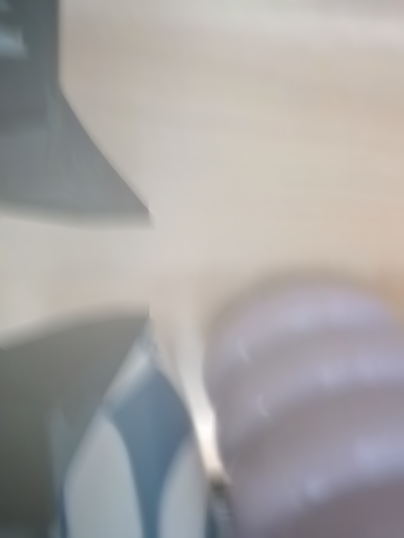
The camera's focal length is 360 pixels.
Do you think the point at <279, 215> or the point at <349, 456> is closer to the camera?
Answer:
The point at <349, 456>.
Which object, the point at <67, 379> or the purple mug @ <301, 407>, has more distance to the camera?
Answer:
The purple mug @ <301, 407>.
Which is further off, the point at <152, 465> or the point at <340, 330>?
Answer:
The point at <340, 330>.
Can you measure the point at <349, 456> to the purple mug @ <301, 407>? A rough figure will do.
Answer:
2 cm.
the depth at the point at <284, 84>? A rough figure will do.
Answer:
12 cm.
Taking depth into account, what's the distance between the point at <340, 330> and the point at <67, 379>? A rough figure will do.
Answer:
10 cm.
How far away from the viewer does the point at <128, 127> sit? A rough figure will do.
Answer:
12 cm.
